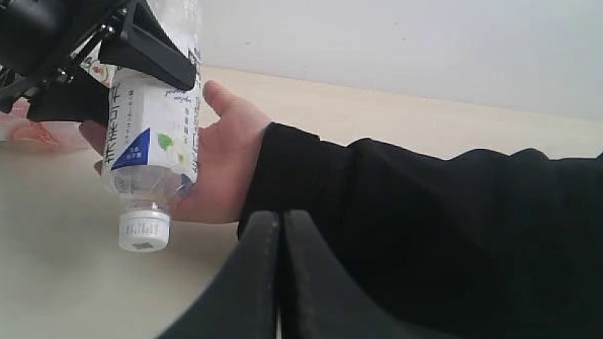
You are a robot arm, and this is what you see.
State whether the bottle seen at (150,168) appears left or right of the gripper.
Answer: left
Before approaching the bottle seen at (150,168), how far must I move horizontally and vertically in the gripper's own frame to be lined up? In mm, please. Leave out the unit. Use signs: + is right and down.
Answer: [-70, 54]
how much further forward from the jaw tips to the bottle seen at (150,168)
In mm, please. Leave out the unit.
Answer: 147
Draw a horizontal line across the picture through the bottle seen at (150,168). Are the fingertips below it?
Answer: yes
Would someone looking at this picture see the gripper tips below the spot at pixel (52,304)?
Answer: no
